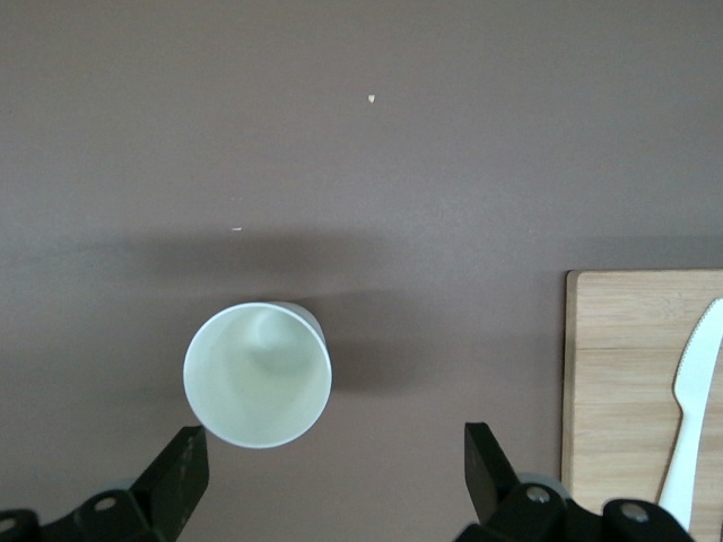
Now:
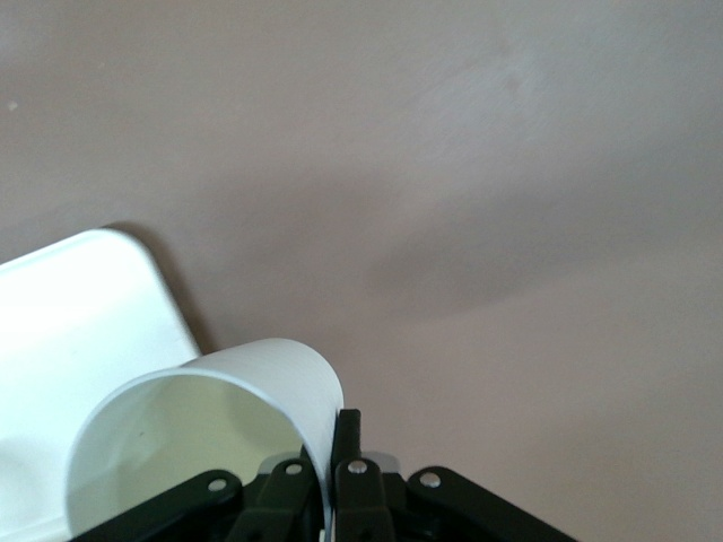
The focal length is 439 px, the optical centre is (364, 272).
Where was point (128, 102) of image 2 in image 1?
out of view
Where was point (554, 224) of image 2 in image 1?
[143, 410]
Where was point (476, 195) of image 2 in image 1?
[76, 360]
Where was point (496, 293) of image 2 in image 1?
[73, 457]
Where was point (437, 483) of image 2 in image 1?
on the gripper
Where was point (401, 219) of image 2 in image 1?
[1, 358]
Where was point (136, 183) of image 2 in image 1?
out of view
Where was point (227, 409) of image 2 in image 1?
out of view
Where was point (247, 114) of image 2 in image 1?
out of view
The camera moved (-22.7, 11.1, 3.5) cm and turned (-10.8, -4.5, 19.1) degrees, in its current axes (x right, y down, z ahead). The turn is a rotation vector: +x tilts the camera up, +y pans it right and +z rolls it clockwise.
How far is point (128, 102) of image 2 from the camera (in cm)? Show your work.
Same point in image 1: out of view, so can't triangulate
Depth ≈ 27.6 cm
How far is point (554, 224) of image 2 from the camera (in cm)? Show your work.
Same point in image 1: (143, 410)
Lens distortion: small
Without the rotation = (143, 410) rotated by (10.8, 4.5, -19.1) degrees = (233, 375)
Disparity in x = 233 − 554 = -321 px
Pixels from centre = 233 − 364 = -131 px
Depth = (focal length × move right − pixels from centre × move ahead) / disparity = (439 × (-22.7) − (-131) × 3.5) / (-321) = (-9965.3 − (-458.5)) / (-321) = -9506.8 / (-321) = 29.6 cm
